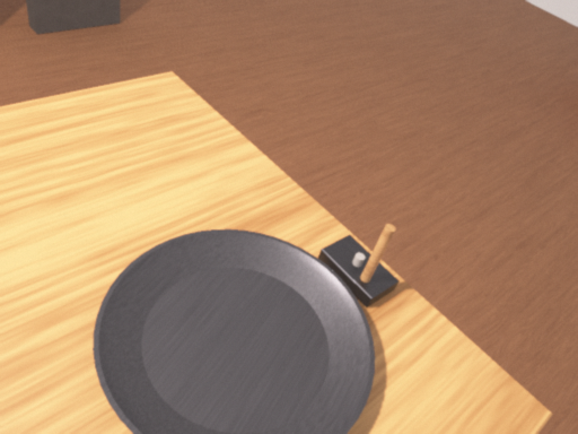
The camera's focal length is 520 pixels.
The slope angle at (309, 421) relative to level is 23 degrees.
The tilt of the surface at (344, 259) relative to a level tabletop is 0 degrees.
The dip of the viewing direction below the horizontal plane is 42 degrees.
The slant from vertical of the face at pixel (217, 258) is 67 degrees.
